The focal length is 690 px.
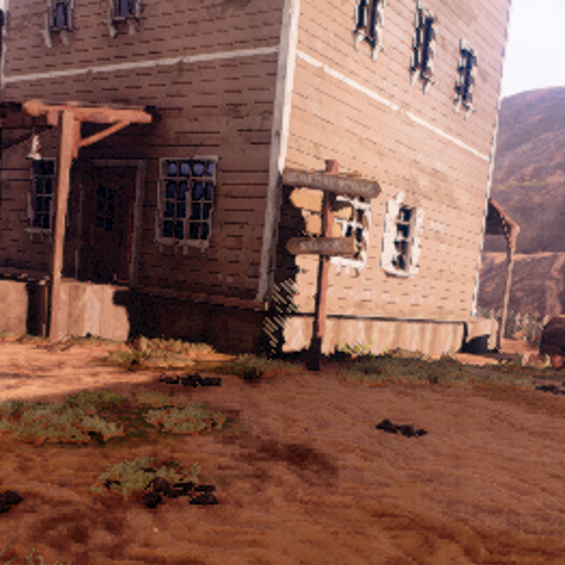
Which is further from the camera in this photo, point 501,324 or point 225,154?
point 501,324

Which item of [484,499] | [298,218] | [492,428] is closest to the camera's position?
[484,499]

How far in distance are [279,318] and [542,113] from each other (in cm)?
5335

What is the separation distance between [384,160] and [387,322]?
332 centimetres

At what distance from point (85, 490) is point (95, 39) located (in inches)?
468

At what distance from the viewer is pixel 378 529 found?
4130 mm

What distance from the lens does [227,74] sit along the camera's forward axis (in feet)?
40.4

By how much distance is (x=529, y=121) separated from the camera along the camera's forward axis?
5813 centimetres

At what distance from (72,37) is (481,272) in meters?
20.9

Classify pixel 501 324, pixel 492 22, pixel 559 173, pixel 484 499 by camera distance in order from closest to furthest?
pixel 484 499
pixel 492 22
pixel 501 324
pixel 559 173

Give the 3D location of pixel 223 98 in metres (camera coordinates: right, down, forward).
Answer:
(-0.86, -3.00, 12.36)

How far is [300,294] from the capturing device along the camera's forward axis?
12124 millimetres

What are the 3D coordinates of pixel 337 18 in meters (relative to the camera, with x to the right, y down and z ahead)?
(1.05, -4.39, 12.34)

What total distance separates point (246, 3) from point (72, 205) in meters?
5.49

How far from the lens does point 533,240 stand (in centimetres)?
3517

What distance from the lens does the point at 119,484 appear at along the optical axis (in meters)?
4.61

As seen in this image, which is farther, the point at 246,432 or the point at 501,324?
the point at 501,324

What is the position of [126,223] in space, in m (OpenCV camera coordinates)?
(-3.79, -1.37, 18.78)

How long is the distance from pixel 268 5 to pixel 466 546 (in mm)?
9932

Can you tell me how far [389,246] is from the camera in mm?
14061

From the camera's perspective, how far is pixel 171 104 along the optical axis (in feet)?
43.2

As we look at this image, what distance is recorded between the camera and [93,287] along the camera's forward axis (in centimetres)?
1266

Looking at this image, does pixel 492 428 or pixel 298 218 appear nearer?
pixel 492 428
